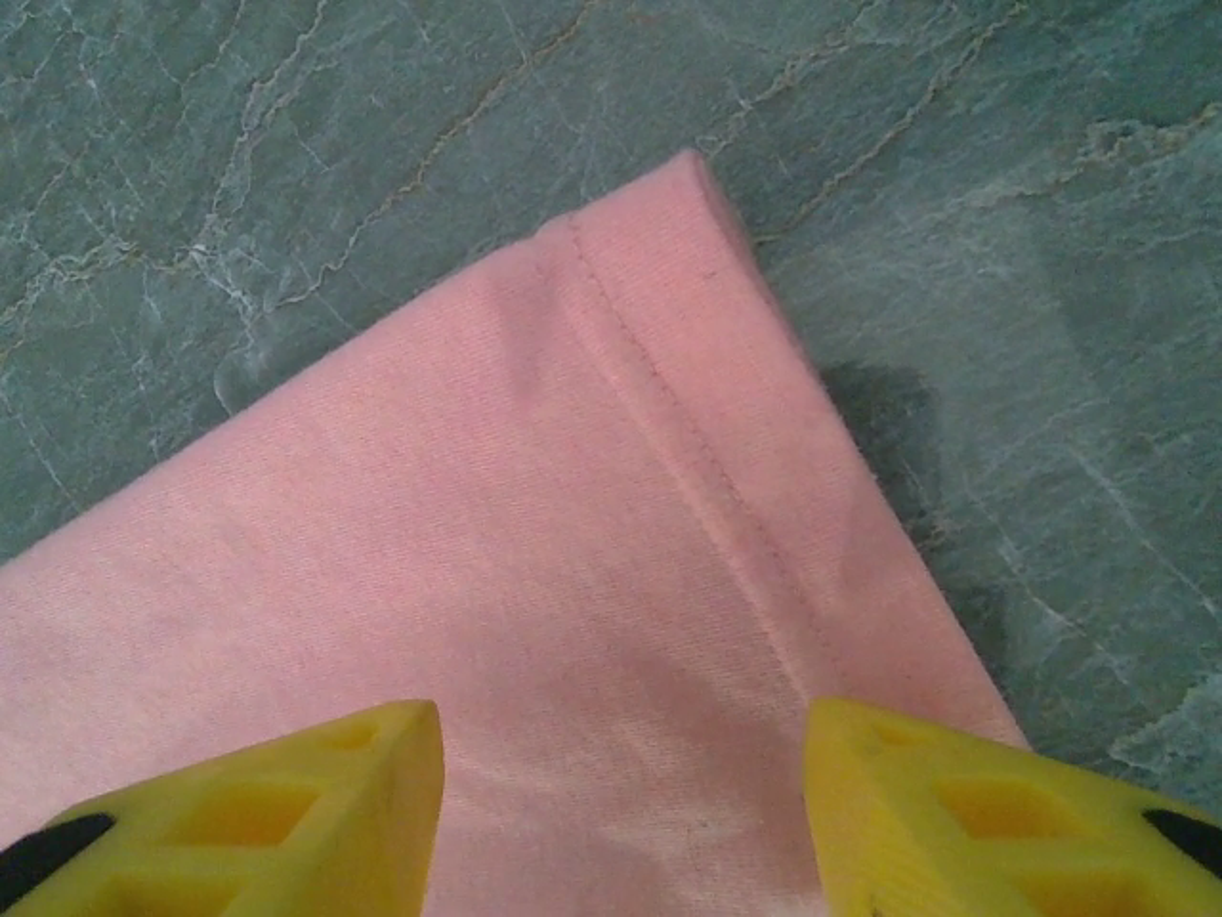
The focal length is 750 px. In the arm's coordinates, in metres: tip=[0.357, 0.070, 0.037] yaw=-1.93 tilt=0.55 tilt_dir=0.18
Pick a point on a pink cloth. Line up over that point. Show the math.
Pink cloth: pixel (573, 553)
Going straight down, the gripper lands at: (651, 697)
Gap right in the picture ≈ -0.011 m
Gap up in the picture ≈ 0.021 m
Picture right, in the arm's axes = (cos(yaw), sin(yaw)) = (cos(-1.93), sin(-1.93)) = (-0.352, -0.936)
Picture up, in the arm's axes = (-sin(yaw), cos(yaw)) = (0.936, -0.352)
Move = gap right · picture right + gap up · picture up = -0.011 · (-0.352, -0.936) + 0.021 · (0.936, -0.352) = (0.024, 0.003) m
Goal = tip + move = (0.357, 0.070) + (0.024, 0.003) = (0.381, 0.073) m
Length of the move = √(0.024² + 0.003²) = 0.024 m
Already lined up (within 0.02 m)? 0.024 ≥ 0.02, so no
